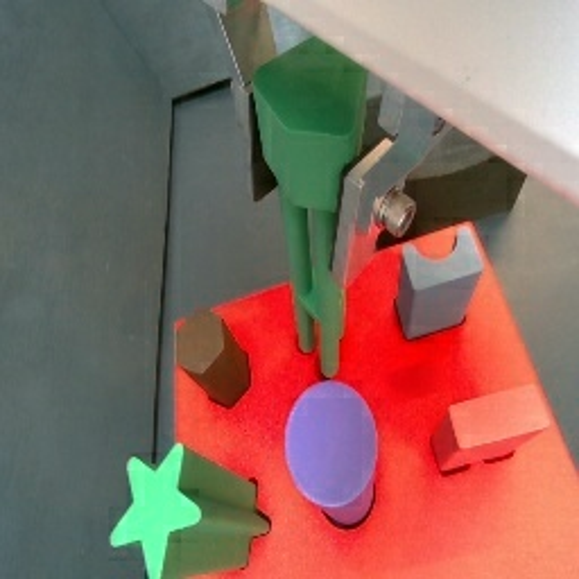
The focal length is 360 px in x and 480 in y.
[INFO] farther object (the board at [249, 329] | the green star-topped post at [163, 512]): the board
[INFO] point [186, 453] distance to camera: 135 millimeters
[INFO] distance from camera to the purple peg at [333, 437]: 124 millimeters
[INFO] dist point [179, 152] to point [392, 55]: 389 millimeters
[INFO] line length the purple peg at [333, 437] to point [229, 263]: 241 millimeters
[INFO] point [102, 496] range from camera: 255 millimeters
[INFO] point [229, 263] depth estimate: 347 millimeters
